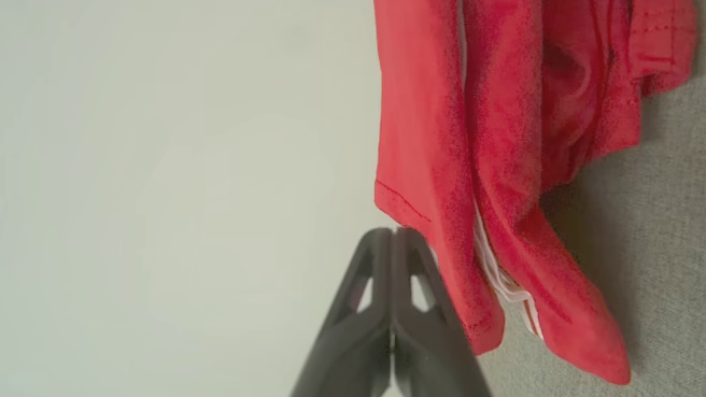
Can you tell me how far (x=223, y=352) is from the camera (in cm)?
65.0

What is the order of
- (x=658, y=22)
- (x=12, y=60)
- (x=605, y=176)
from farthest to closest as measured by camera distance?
(x=12, y=60) > (x=605, y=176) > (x=658, y=22)

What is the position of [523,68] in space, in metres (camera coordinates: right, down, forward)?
(0.046, -0.036, 0.141)

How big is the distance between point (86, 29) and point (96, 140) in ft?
0.35

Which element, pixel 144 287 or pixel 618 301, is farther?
pixel 144 287

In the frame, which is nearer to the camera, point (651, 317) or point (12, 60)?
point (651, 317)

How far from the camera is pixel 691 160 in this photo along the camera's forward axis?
150 mm

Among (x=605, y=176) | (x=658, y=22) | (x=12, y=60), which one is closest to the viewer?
(x=658, y=22)

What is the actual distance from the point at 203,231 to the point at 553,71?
1.618ft

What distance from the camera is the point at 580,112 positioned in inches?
6.26

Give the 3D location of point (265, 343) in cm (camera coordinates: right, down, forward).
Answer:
(-10.4, 17.5, 65.2)

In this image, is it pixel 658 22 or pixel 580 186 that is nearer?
pixel 658 22

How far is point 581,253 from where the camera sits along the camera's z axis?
0.20 m

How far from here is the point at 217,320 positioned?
633 millimetres

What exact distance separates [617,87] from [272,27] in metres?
0.42

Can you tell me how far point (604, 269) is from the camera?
0.625 ft

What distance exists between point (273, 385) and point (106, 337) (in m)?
0.20

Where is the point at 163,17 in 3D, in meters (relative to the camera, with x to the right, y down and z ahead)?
(-0.177, -0.169, 0.508)

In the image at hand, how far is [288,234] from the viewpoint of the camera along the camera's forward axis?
603 mm

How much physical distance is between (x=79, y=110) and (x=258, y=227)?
0.21 metres

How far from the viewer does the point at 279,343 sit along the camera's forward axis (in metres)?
0.65

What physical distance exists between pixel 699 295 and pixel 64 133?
1.814 ft

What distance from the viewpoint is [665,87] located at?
0.15m
